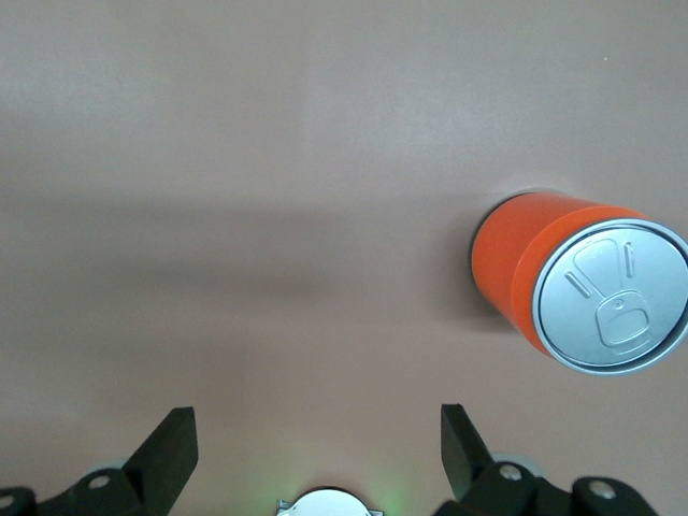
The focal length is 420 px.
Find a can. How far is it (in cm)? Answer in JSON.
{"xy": [586, 276], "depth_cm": 40.6}
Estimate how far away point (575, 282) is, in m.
0.408
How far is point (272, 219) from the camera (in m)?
0.608
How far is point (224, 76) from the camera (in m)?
0.562
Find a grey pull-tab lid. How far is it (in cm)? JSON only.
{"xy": [610, 296], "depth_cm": 41.0}
